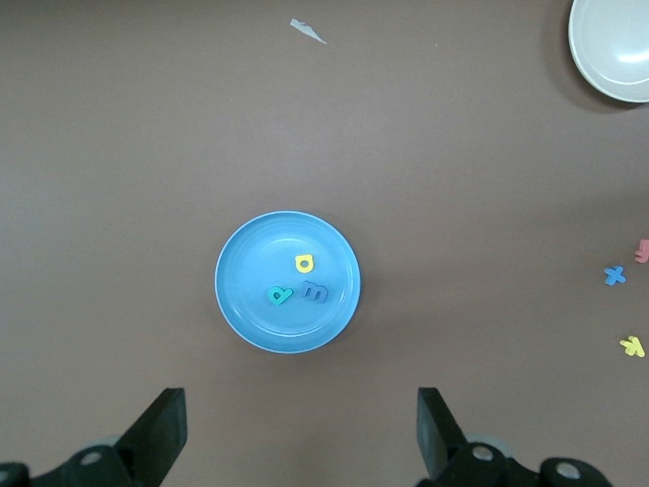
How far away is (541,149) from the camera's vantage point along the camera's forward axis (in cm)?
53.8

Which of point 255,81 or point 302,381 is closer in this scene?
point 255,81

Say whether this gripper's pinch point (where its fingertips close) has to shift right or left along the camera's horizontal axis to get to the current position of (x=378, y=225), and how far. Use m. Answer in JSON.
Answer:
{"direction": "right", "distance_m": 0.082}

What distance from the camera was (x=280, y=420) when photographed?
58.2cm

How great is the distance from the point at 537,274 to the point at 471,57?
0.315m

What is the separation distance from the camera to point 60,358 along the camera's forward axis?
56.9cm

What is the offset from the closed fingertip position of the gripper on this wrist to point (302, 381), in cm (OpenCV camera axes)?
(-2.6, 13.4, 41.1)

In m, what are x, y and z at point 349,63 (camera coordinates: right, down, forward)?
(0.029, -0.247, 0.523)

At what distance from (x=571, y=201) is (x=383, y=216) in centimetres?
26.5

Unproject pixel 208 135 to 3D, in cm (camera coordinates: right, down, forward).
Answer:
(-16.2, -15.3, 53.3)

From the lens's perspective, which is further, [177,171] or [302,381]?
[302,381]

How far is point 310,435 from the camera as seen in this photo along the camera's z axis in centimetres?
58.5

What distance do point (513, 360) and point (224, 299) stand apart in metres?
0.427

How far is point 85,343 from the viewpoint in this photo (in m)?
0.567

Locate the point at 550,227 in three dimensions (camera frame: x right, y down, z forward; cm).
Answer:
(31.4, -2.9, 55.1)

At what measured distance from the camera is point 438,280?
22.01 inches

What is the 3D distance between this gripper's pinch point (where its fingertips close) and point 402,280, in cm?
41.2

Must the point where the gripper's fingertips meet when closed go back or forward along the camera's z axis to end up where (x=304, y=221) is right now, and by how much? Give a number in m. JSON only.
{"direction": "forward", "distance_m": 0.370}

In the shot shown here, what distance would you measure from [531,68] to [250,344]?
1.787 feet

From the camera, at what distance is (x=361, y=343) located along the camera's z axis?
569mm

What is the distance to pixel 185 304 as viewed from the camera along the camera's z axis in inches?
22.09

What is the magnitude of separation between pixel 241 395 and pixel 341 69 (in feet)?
1.579

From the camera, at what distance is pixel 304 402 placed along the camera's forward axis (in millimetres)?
579

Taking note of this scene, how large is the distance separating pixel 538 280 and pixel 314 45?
452 millimetres
